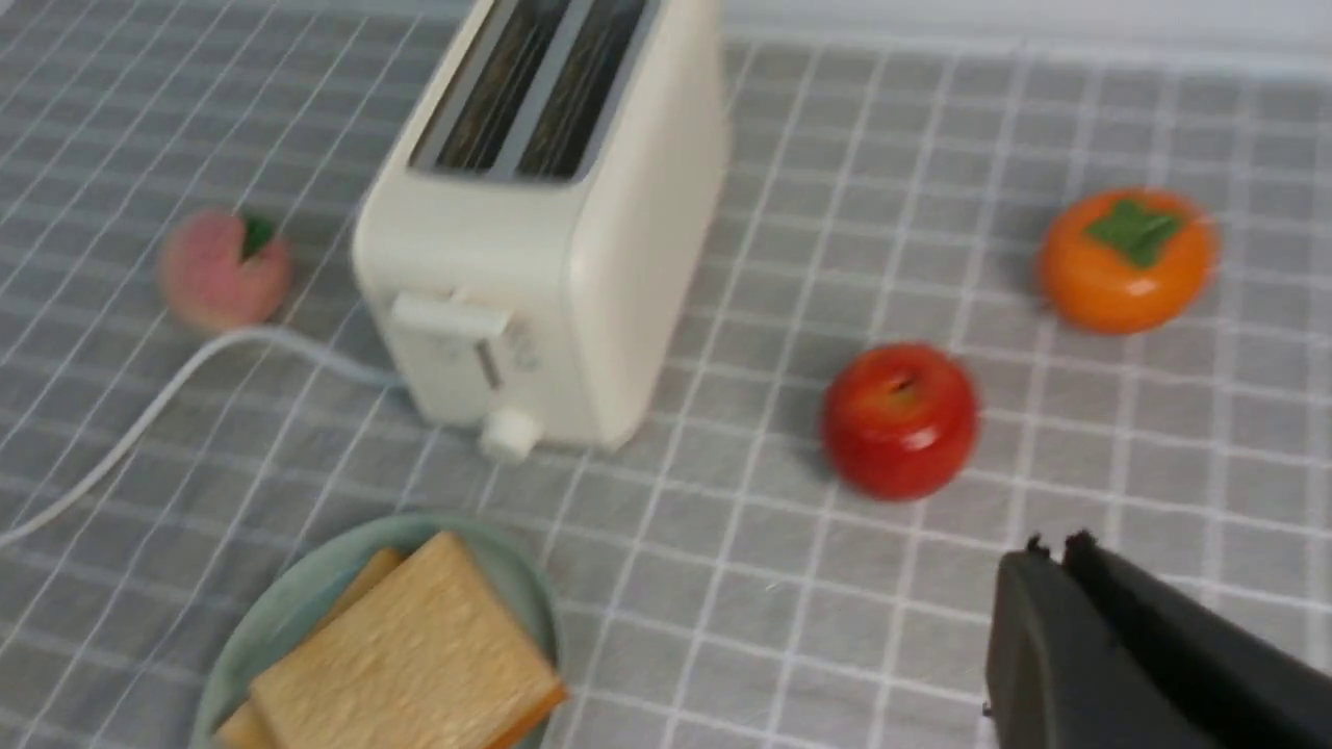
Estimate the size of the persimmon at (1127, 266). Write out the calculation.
Real span ≈ 8.0 cm
Edges: (1127, 187), (1127, 334)
Span in the image = 334 - 187 = 147 px
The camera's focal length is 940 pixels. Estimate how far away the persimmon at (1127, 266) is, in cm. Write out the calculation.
Depth = focal length * real span / span in the image = 940 * 8.0 / 147 = 51.2 cm
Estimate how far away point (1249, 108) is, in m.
0.611
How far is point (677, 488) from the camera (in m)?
0.531
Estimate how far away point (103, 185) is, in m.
0.753
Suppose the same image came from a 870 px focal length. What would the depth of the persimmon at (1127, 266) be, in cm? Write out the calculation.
Depth = focal length * real span / span in the image = 870 * 8.0 / 147 = 47.3 cm
